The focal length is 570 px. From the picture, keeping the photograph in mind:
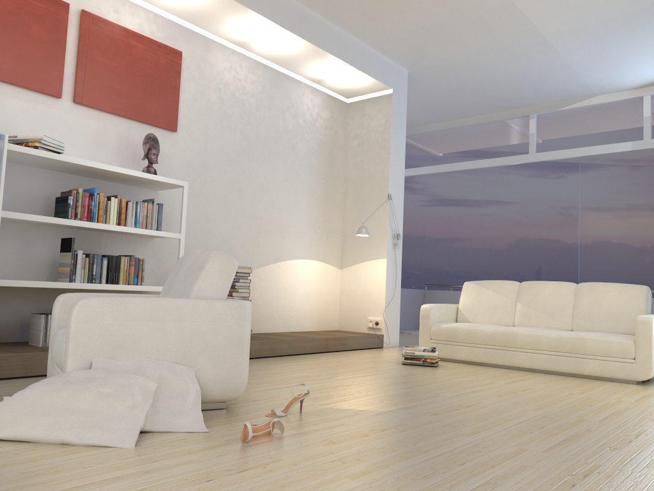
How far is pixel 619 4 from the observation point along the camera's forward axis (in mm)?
5557

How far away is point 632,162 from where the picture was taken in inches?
303

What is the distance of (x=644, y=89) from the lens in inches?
301

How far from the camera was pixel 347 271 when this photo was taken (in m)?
7.34

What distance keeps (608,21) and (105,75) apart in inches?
198

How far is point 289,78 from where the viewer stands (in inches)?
264

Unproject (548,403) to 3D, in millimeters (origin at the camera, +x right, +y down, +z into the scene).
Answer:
(1410, 1004, 3599)

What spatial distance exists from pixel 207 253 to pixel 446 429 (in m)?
1.55

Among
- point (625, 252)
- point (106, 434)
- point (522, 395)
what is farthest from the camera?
point (625, 252)

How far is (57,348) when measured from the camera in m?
2.80

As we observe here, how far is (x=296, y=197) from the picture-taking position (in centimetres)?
677

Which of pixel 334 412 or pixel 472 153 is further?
pixel 472 153

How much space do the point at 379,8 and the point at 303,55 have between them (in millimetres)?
965

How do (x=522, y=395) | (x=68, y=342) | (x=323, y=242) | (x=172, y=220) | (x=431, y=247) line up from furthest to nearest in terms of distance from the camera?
(x=431, y=247) → (x=323, y=242) → (x=172, y=220) → (x=522, y=395) → (x=68, y=342)

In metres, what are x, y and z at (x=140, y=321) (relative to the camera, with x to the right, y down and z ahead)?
(-0.89, 0.36, 2.70)

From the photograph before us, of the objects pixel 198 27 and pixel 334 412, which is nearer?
pixel 334 412

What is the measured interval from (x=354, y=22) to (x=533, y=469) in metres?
5.20

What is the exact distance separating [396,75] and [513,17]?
1.69 metres

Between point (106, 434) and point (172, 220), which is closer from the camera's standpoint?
point (106, 434)

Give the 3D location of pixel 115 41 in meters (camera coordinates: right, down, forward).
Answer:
(-1.85, -1.78, 4.95)

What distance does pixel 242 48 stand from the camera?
6.15 metres

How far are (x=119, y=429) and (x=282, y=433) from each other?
27.4 inches

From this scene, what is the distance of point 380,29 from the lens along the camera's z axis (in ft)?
20.7
